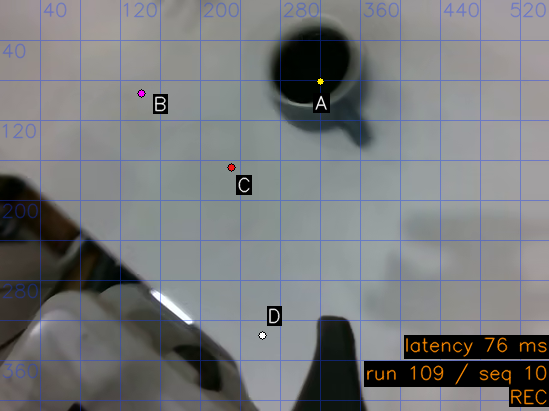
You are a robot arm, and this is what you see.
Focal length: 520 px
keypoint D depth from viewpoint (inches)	21.1
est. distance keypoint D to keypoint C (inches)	7.0
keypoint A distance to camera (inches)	18.8
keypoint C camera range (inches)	21.9
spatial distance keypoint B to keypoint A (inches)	8.6
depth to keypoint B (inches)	23.0
